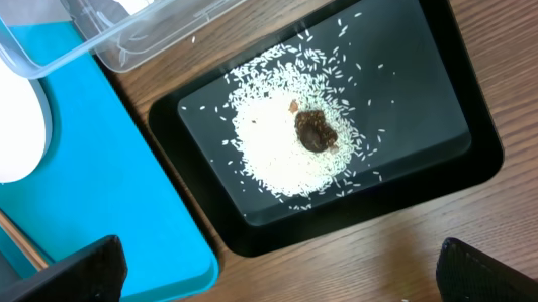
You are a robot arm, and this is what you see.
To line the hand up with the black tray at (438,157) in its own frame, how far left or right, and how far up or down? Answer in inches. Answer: 5.9 in to the right, then 3.0 in down.
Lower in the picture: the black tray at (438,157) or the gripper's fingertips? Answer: The gripper's fingertips.
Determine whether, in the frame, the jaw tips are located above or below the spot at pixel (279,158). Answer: Below.
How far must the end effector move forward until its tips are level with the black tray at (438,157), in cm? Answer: 20.2 cm.
